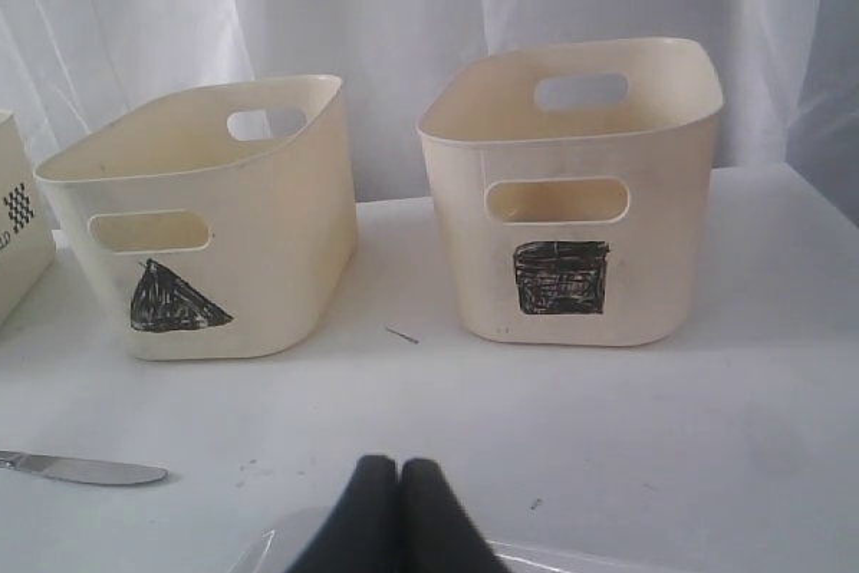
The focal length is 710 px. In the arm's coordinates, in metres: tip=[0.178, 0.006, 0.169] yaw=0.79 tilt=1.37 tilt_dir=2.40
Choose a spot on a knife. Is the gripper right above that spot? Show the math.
Knife: at (61, 466)
Going straight down, the gripper lands: below the picture
Error right in the picture ≈ -0.267 m
Error up in the picture ≈ 0.276 m
Picture right, in the arm's axes = (cos(yaw), sin(yaw)) = (cos(0.79), sin(0.79)) = (0.704, 0.710)
Picture up, in the arm's axes = (-sin(yaw), cos(yaw)) = (-0.710, 0.704)
Move = error right × picture right + error up × picture up = -0.267 × (0.704, 0.710) + 0.276 × (-0.710, 0.704) = (-0.384, 0.005) m
Target = tip + move = (0.178, 0.006) + (-0.384, 0.005) = (-0.206, 0.011) m
Distance to move = √((-0.384)² + 0.005²) = 0.384 m
Lined up (within 0.02 m)? 0.384 ≥ 0.02, so no
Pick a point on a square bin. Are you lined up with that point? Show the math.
Square bin: at (658, 275)
Going straight down, the gripper lands: below the picture
Error right in the picture ≈ 0.145 m
Error up in the picture ≈ 0.313 m
Picture right, in the arm's axes = (cos(yaw), sin(yaw)) = (cos(0.79), sin(0.79)) = (0.704, 0.710)
Picture up, in the arm's axes = (-sin(yaw), cos(yaw)) = (-0.710, 0.704)
Move = error right × picture right + error up × picture up = 0.145 × (0.704, 0.710) + 0.313 × (-0.710, 0.704) = (-0.120, 0.323) m
Target = tip + move = (0.178, 0.006) + (-0.120, 0.323) = (0.058, 0.329) m
Distance to move = √((-0.120)² + 0.323²) = 0.345 m
Lined up (within 0.02 m)? 0.345 ≥ 0.02, so no
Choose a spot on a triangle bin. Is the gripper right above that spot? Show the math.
Triangle bin: at (272, 287)
Going straight down, the gripper lands: below the picture
Error right in the picture ≈ -0.116 m
Error up in the picture ≈ 0.369 m
Picture right, in the arm's axes = (cos(yaw), sin(yaw)) = (cos(0.79), sin(0.79)) = (0.704, 0.710)
Picture up, in the arm's axes = (-sin(yaw), cos(yaw)) = (-0.710, 0.704)
Move = error right × picture right + error up × picture up = -0.116 × (0.704, 0.710) + 0.369 × (-0.710, 0.704) = (-0.344, 0.177) m
Target = tip + move = (0.178, 0.006) + (-0.344, 0.177) = (-0.166, 0.183) m
Distance to move = √((-0.344)² + 0.177²) = 0.387 m
Lined up (within 0.02 m)? 0.387 ≥ 0.02, so no
